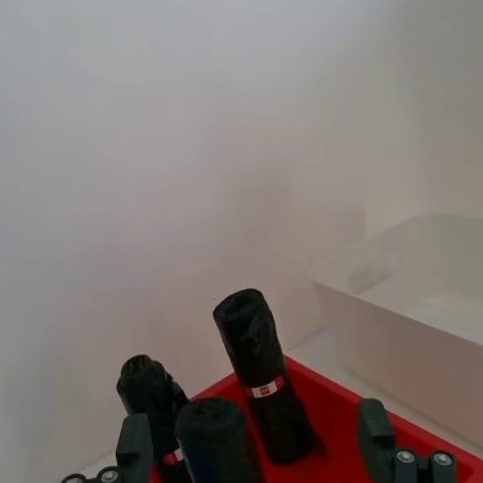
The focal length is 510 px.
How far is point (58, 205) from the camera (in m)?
0.474
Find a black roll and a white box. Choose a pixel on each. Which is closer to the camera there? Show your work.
Black roll: at (244, 316), depth ≈ 39.4 cm
White box: at (420, 299), depth ≈ 61.4 cm
Comparison: 39.4 < 61.4
Closer to the camera: black roll
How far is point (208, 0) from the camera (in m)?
0.508
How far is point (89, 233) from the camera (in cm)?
49.1
